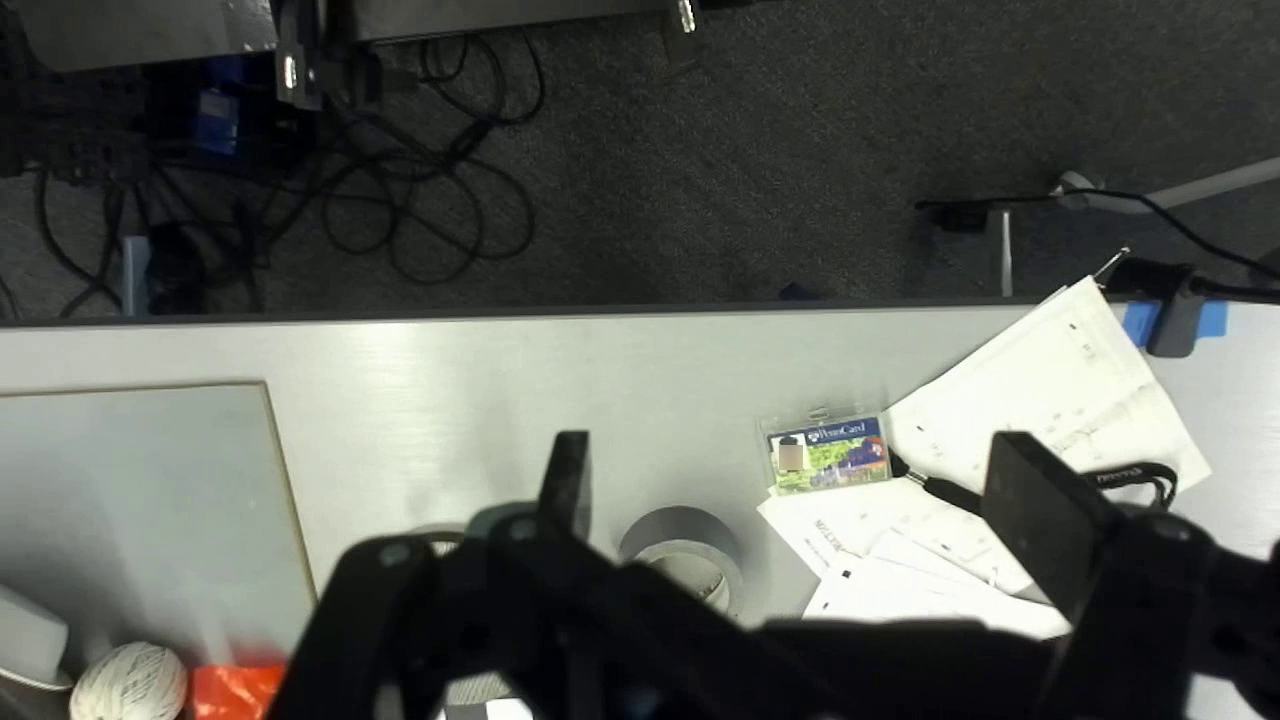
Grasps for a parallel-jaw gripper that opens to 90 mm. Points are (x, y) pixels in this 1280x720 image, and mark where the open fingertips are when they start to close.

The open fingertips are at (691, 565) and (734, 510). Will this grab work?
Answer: Yes

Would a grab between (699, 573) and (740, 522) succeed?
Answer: Yes

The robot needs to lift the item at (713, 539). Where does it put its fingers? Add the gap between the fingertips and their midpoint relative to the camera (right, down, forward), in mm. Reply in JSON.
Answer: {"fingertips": [[684, 558], [733, 511]], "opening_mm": 58, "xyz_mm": [52, 138, 581]}

